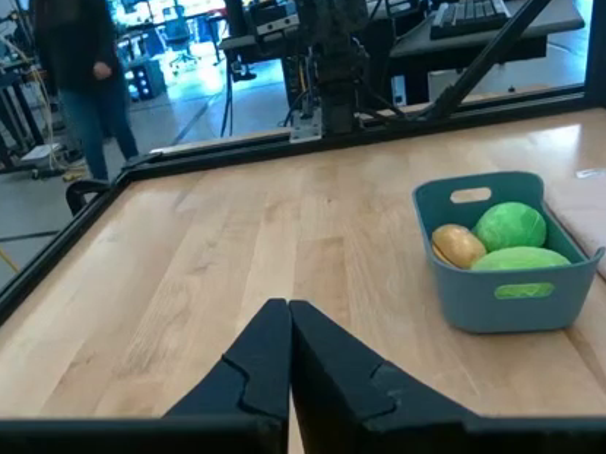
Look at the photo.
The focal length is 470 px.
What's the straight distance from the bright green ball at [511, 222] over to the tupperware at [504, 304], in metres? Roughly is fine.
0.09 metres

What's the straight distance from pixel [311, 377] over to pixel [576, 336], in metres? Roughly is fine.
0.31 metres

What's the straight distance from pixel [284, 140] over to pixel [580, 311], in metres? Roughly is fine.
0.53 metres

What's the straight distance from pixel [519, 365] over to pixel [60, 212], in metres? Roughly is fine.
3.25 metres

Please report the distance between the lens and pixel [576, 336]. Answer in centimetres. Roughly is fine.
33 centimetres

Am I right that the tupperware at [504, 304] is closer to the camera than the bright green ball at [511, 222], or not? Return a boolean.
true

